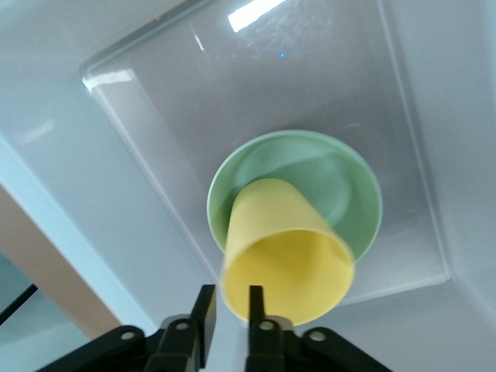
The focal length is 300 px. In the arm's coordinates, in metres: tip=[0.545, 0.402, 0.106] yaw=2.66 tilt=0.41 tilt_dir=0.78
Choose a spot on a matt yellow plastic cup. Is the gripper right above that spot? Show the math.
Matt yellow plastic cup: at (267, 248)
Going straight down, the gripper lands at: (236, 280)
Error right in the picture ≈ 0.013 m
Error up in the picture ≈ -0.026 m (as if seen from straight overhead; perspective puts the point's pixel above the landing spot)
Picture right, in the arm's axes = (cos(yaw), sin(yaw)) = (cos(2.66), sin(2.66)) = (-0.886, 0.463)
Picture up, in the arm's axes = (-sin(yaw), cos(yaw)) = (-0.463, -0.886)
Move = error right × picture right + error up × picture up = 0.013 × (-0.886, 0.463) + (-0.026) × (-0.463, -0.886) = (0.001, 0.029) m
Goal = tip + move = (0.545, 0.402) + (0.001, 0.029) = (0.546, 0.431) m
Distance to move = √(0.001² + 0.029²) = 0.029 m
Lined up (within 0.02 m)? 0.029 ≥ 0.02, so no
